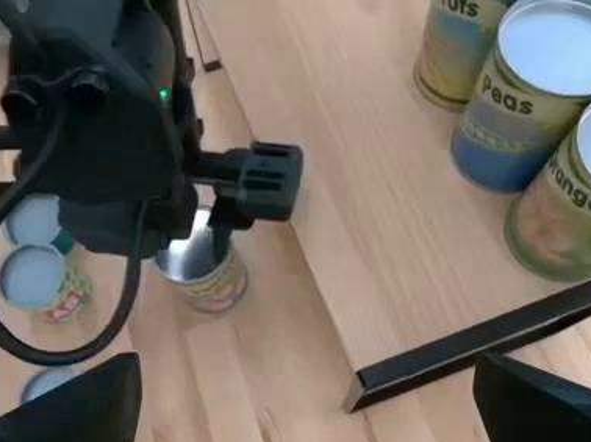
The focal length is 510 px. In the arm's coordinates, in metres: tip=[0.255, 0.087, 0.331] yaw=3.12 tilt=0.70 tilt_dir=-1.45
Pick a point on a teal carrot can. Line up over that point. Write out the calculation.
Teal carrot can: at (462, 24)
Going straight down, the gripper lands at: (327, 439)
Error right in the image ≈ 0.086 m
Error up in the image ≈ 0.223 m
Image right, in the arm's axes = (cos(yaw), sin(yaw)) = (cos(3.12), sin(3.12)) = (-1.000, 0.022)
Image up, in the arm's axes = (-sin(yaw), cos(yaw)) = (-0.022, -1.000)
Move = error right × image right + error up × image up = 0.086 × (-1.000, 0.022) + 0.223 × (-0.022, -1.000) = (-0.091, -0.221) m
New position = tip + move = (0.255, 0.087) + (-0.091, -0.221) = (0.164, -0.134) m
Distance to move = √((-0.091)² + (-0.221)²) = 0.239 m
Lined up already (within 0.02 m)? 0.239 ≥ 0.02, so no
